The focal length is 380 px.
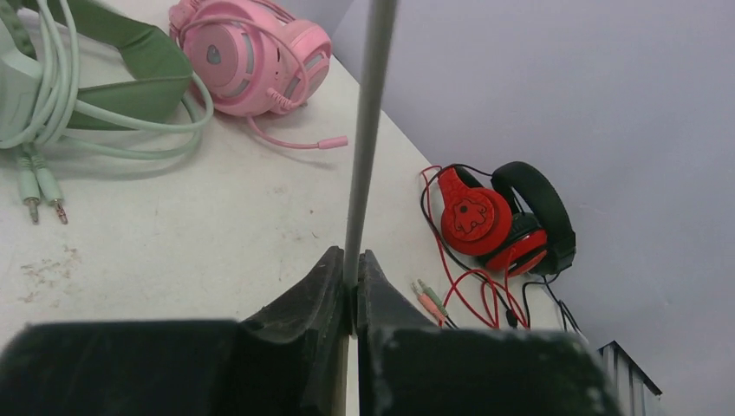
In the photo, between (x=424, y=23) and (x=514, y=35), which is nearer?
(x=514, y=35)

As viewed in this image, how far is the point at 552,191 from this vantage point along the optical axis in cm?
46.2

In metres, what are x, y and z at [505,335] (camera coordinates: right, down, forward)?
(0.013, 0.011, 0.033)

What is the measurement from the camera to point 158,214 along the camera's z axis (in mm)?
262

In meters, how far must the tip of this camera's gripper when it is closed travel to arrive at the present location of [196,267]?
0.152

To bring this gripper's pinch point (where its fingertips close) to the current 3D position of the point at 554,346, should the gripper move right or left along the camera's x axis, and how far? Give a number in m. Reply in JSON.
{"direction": "right", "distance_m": 0.022}

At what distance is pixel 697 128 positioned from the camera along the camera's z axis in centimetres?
48.1

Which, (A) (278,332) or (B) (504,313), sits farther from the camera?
(B) (504,313)

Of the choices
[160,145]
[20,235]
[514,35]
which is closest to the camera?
[20,235]

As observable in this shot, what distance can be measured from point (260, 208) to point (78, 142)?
136mm

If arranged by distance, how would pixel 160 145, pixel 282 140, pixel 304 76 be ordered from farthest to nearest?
pixel 282 140
pixel 304 76
pixel 160 145

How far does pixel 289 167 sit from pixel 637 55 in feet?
1.599

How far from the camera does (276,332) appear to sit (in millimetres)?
69

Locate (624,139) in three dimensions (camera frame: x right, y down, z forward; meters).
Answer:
(0.367, -0.104, 0.526)

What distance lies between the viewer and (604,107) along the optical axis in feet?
1.740

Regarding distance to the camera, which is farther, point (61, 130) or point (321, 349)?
point (61, 130)

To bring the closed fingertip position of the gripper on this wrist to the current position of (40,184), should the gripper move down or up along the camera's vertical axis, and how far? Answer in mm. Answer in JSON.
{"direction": "up", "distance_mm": 34}

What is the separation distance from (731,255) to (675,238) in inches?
2.39

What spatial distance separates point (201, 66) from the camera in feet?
1.116

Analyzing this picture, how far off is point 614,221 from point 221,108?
0.556 meters

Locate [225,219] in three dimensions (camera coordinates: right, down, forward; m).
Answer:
(-0.110, 0.006, 0.295)

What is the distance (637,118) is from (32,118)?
643 millimetres

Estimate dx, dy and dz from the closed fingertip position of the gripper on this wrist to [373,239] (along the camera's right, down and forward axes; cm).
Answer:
(1.3, 1.1, 24.2)

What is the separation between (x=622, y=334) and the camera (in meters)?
0.573

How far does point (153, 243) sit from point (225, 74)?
16.8cm

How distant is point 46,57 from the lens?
0.200m

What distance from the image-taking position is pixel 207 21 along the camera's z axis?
323 millimetres
